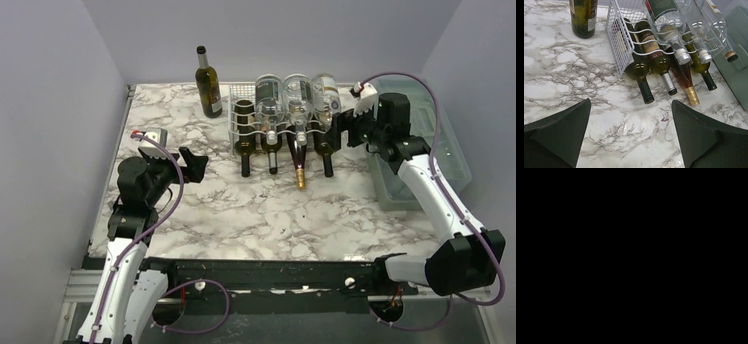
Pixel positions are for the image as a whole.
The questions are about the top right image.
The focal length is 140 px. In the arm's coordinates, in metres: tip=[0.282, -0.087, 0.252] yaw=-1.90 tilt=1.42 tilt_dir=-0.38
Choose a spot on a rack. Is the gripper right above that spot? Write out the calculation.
Rack: at (619, 46)
Going straight down, the gripper lands at: (604, 139)
Error right in the image ≈ 0.001 m
Error up in the image ≈ 0.244 m
Image right, in the arm's axes = (cos(yaw), sin(yaw)) = (cos(-1.90), sin(-1.90)) = (-0.323, -0.946)
Image up, in the arm's axes = (-sin(yaw), cos(yaw)) = (0.946, -0.323)
Move = error right * image right + error up * image up = 0.001 * (-0.323, -0.946) + 0.244 * (0.946, -0.323) = (0.231, -0.080) m
Target = tip + move = (0.282, -0.087) + (0.231, -0.080) = (0.513, -0.167) m
Distance to move = sqrt(0.231^2 + (-0.080)^2) = 0.244 m
Lined up (within 0.02 m)? 0.244 >= 0.02, so no
